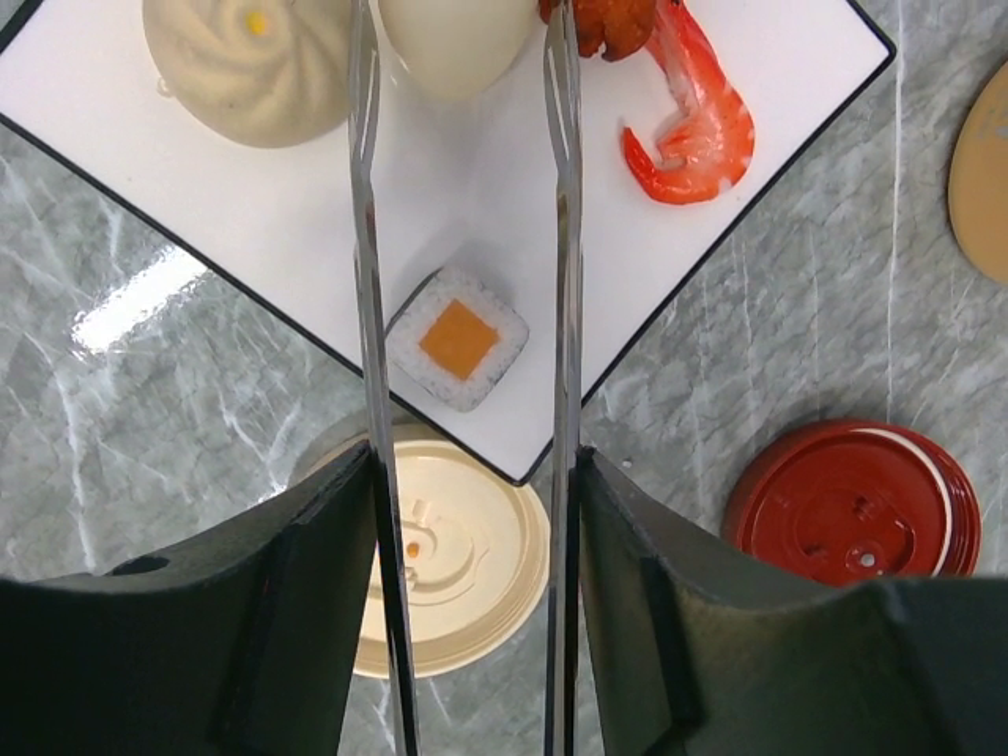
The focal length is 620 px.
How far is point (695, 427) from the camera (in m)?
0.29
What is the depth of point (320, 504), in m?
0.10
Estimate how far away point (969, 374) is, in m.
0.31
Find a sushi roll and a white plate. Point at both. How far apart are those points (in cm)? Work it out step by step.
Sushi roll: pixel (457, 337), depth ≈ 21.1 cm
White plate: pixel (463, 172), depth ≈ 21.7 cm
Gap across the image ≈ 5.9 cm
Depth gap = 21.7 − 21.1 = 0.6 cm
Straight-line distance = √(gap across the image² + depth gap²) = √(5.9² + 0.6²) = 5.9 cm
